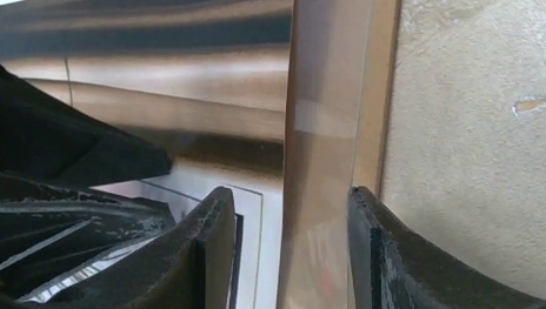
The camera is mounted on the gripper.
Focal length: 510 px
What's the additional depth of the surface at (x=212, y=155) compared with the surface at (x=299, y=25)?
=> 3.3 cm
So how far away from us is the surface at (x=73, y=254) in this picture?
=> 22.1 cm
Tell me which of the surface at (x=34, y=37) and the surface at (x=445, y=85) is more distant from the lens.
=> the surface at (x=34, y=37)
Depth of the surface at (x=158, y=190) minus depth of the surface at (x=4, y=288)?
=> 5.2 cm
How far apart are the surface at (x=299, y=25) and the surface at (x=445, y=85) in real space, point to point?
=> 6.9 cm
